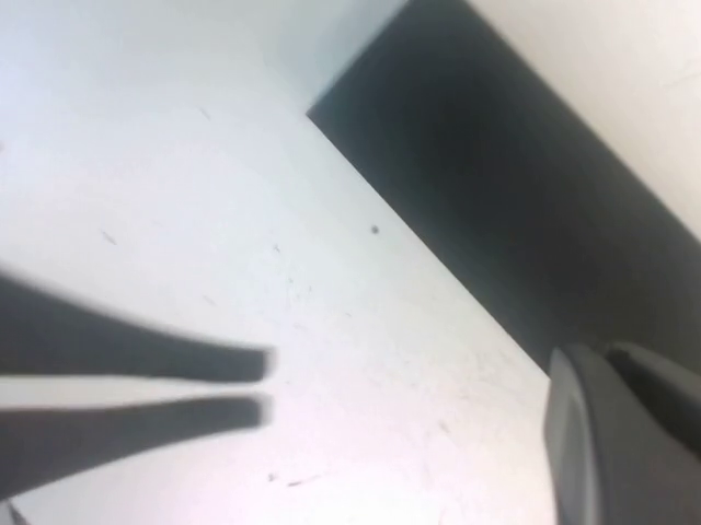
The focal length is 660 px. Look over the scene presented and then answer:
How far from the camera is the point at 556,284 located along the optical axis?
289mm

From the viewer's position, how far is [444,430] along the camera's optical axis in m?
0.29

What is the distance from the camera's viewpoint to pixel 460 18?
0.30 meters

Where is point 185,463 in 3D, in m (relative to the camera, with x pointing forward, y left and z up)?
(0.335, 0.082, -0.094)

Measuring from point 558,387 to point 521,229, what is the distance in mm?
185

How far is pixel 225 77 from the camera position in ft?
1.10

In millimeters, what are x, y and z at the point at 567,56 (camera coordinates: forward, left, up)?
(295, -96, 97)

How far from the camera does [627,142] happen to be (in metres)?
0.29

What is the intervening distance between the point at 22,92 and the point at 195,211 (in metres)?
0.12

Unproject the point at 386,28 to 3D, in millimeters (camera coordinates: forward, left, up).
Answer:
(313, -18, 116)

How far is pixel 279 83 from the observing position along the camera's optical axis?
32.7 cm

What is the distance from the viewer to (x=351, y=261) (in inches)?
12.08

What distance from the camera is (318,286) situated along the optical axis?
311mm

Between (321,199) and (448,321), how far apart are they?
0.273ft

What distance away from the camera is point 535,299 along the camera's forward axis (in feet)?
0.95

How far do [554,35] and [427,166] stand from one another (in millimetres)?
79

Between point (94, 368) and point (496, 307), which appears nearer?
point (94, 368)

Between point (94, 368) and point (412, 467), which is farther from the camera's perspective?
point (412, 467)

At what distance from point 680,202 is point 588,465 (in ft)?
0.74

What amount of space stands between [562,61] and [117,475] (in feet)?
0.97
